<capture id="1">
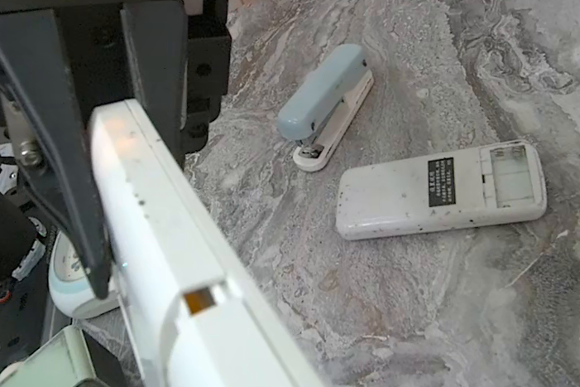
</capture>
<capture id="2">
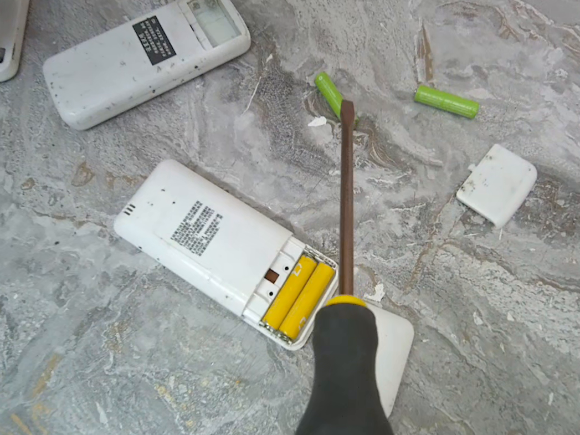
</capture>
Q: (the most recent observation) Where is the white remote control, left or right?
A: Left
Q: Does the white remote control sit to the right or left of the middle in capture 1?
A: Right
